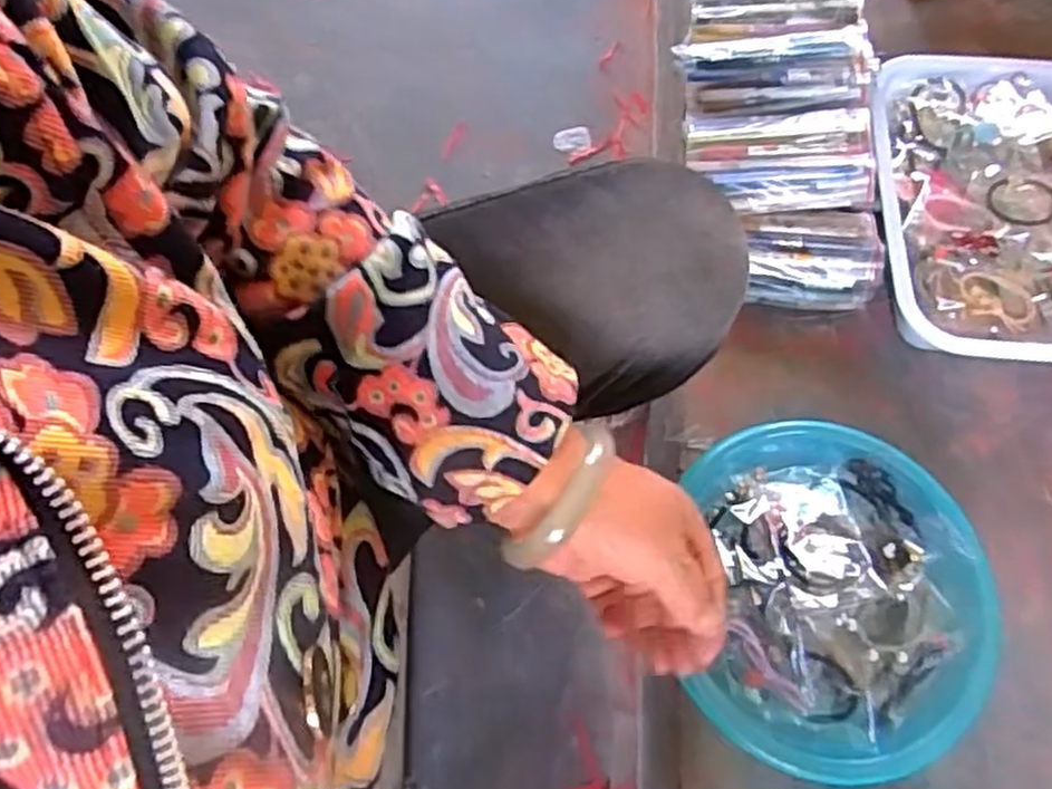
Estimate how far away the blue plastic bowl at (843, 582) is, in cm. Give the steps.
Edge pixels: (838, 424), (838, 788)
Actual size ~ 26.2 cm
Size in the image = 788 - 424 = 364 px
Focal length ~ 800 px
Depth = focal length * actual size / size in the image = 800 * 26.2 / 364 = 57.6 cm
